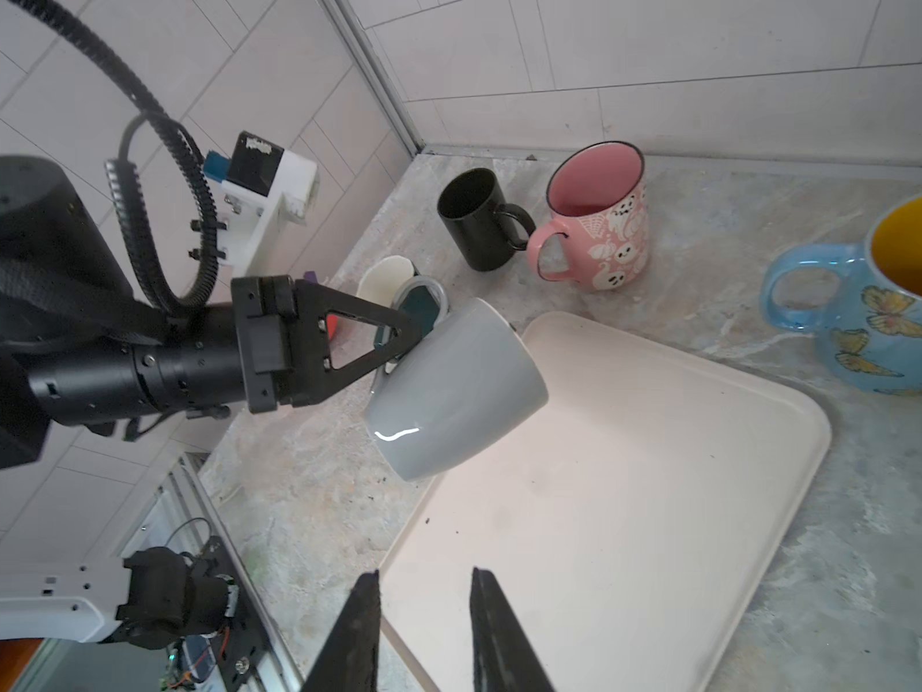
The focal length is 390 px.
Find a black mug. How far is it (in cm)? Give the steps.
Location: (484, 251)
Edges: (455, 178), (510, 256)
Span in the image = √((510 − 455)² + (256 − 178)²) = 95 px
Real span ≈ 12.3 cm
Depth = focal length × real span ÷ span in the image = 390 × 12.3 ÷ 95 = 50.5 cm
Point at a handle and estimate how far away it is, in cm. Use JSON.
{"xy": [833, 258], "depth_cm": 26.2}
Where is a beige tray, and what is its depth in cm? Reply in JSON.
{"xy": [626, 508], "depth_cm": 35.0}
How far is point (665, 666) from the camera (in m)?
0.294
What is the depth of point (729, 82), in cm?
39.1
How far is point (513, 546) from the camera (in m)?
0.383
